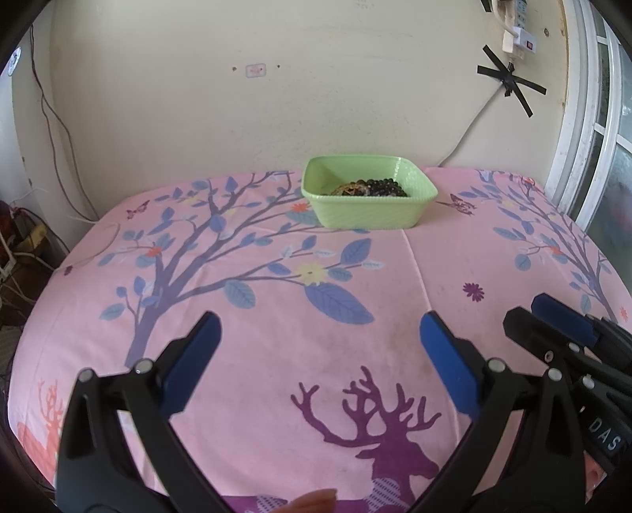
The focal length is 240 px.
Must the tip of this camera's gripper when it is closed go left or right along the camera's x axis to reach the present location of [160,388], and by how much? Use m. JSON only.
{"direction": "left", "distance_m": 0.047}

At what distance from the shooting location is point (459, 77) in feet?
1.03

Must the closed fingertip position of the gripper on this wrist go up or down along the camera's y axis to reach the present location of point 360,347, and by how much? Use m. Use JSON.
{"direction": "down", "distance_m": 0.045}

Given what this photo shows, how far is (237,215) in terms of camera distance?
347mm

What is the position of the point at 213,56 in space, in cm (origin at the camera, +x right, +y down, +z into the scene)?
(-18.2, -33.5, 29.1)

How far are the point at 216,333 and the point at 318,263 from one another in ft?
0.58

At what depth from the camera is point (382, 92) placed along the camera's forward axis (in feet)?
1.16

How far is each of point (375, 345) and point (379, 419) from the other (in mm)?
64

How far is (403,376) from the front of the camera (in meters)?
0.16

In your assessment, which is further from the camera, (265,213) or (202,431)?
(265,213)

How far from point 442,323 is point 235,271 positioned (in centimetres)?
22.0

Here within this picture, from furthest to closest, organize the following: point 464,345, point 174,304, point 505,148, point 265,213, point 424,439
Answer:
point 505,148
point 265,213
point 174,304
point 424,439
point 464,345

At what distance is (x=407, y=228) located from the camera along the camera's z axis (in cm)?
30.4

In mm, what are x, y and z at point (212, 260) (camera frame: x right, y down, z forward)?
(-127, 12, 272)

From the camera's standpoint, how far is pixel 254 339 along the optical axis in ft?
0.64

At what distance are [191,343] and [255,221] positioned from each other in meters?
0.27

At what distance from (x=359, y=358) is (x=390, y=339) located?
1.28 inches

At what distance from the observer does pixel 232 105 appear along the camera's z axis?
1.178 feet

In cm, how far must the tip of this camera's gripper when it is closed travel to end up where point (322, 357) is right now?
7.2

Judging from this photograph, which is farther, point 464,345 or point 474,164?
point 474,164

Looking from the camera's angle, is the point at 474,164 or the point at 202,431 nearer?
the point at 202,431

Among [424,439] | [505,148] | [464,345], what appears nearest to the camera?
[464,345]

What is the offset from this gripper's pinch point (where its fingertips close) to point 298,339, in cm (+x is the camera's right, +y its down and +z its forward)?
(-1.7, 4.0, 6.3)

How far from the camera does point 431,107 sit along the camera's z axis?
1.196 feet

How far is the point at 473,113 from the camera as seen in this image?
36.0 centimetres

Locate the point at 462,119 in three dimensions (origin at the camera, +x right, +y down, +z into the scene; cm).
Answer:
(28.6, -26.0, 37.2)

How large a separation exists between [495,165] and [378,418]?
56.3 centimetres
